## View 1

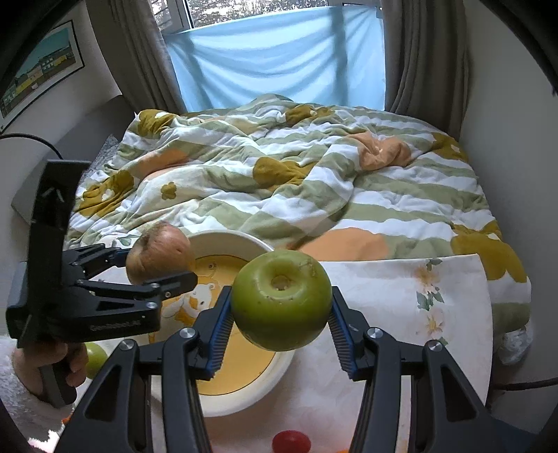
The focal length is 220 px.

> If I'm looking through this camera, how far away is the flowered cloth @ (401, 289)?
Roughly 20.4 centimeters.
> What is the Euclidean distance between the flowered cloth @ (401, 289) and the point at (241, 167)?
Roughly 55.3 centimeters.
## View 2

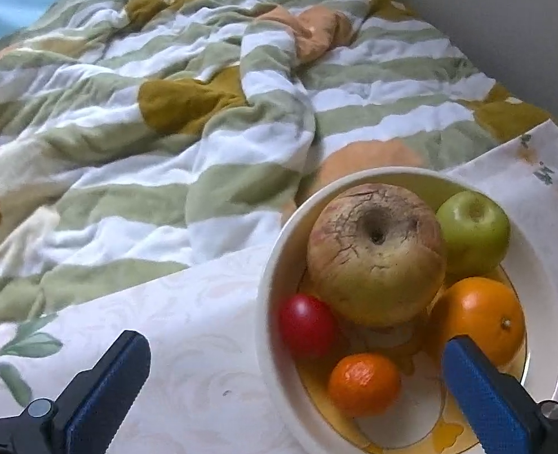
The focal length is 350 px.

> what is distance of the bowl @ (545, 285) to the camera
Roughly 18.2 centimeters.
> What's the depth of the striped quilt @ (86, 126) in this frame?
Roughly 46.5 centimeters.
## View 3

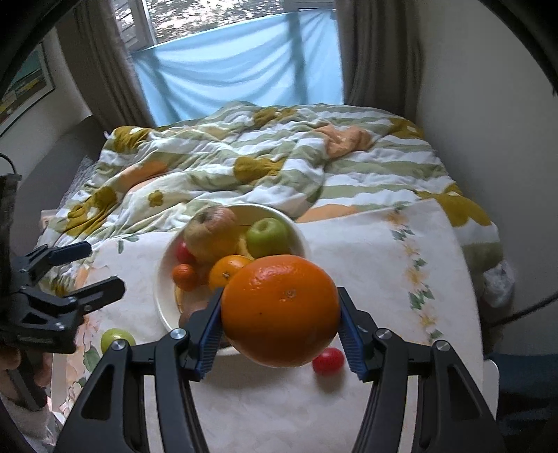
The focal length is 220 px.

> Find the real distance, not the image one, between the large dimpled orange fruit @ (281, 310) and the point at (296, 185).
Roughly 48.8 centimeters.
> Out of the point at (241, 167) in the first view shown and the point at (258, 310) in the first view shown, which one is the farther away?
The point at (241, 167) in the first view shown.
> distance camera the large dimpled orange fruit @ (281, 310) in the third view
Roughly 8.2 centimeters.
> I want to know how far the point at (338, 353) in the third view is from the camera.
Roughly 17.9 centimeters.
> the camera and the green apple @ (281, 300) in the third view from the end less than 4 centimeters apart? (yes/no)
No.
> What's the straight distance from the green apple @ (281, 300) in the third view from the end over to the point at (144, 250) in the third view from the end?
Roughly 13.7 centimeters.
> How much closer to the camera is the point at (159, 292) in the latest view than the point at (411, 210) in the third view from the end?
24.4 centimeters.
